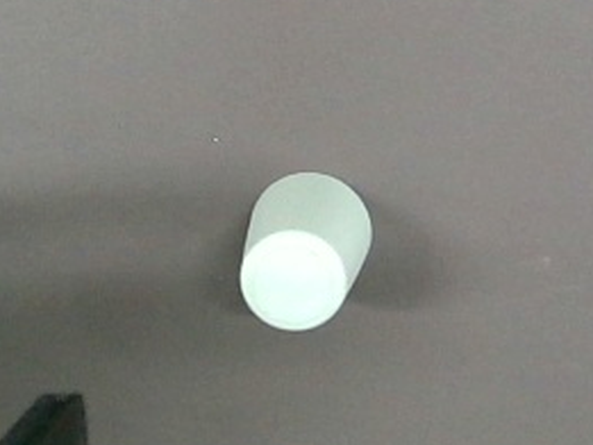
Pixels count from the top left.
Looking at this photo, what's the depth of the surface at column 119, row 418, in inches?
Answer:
About 24.0in.
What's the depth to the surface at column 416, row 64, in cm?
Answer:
About 51.5cm.
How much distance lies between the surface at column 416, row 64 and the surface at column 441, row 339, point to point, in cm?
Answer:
About 17.7cm.
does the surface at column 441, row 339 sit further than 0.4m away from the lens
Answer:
Yep.
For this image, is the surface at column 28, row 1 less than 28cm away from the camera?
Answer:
Nope.
